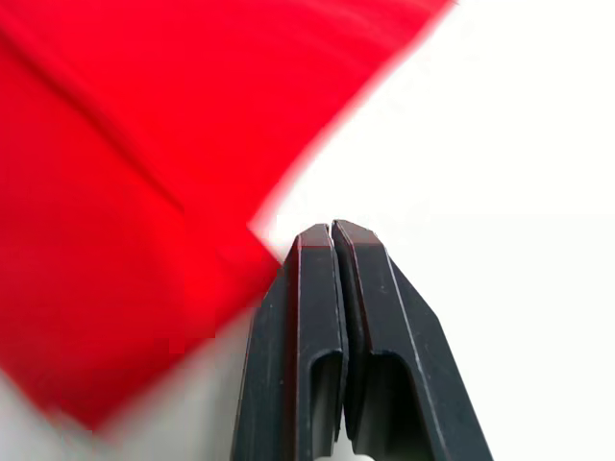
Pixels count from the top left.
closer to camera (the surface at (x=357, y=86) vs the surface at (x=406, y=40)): surface at (x=357, y=86)
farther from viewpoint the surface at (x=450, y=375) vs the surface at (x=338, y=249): surface at (x=338, y=249)
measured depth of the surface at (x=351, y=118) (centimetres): 13
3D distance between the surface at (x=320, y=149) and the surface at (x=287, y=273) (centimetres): 6
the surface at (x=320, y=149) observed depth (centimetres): 12
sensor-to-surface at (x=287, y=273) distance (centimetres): 7
